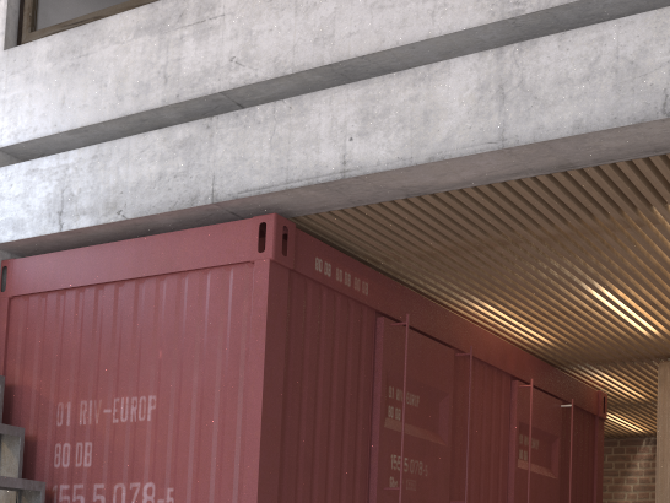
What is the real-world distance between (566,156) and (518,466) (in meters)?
3.39

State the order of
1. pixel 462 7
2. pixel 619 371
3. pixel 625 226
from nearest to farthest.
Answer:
pixel 462 7
pixel 625 226
pixel 619 371

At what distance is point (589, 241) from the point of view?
5727 mm

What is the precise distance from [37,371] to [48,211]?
0.86 metres

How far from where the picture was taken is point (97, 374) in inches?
225

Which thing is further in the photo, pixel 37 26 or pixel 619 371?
pixel 619 371

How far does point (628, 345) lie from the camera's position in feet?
25.6

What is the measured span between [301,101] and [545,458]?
3.88m

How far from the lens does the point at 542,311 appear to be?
7.01 metres

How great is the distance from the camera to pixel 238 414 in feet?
16.9

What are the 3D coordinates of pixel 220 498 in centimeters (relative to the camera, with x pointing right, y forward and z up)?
(-56, 506, -116)

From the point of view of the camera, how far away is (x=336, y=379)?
5668 millimetres

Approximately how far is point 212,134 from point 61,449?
1821 mm

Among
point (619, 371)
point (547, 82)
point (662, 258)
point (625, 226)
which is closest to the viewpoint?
point (547, 82)

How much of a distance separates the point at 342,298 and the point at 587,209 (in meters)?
1.35

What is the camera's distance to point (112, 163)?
5880 millimetres

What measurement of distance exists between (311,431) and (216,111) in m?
1.70

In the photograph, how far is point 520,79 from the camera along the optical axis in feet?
15.3

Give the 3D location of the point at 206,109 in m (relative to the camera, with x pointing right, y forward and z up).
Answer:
(-0.65, 5.79, 0.69)

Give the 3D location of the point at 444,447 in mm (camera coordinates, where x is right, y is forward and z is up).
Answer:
(673, 6532, -1181)

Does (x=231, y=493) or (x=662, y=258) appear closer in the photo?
(x=231, y=493)

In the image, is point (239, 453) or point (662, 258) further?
point (662, 258)

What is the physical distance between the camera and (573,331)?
7.45 meters
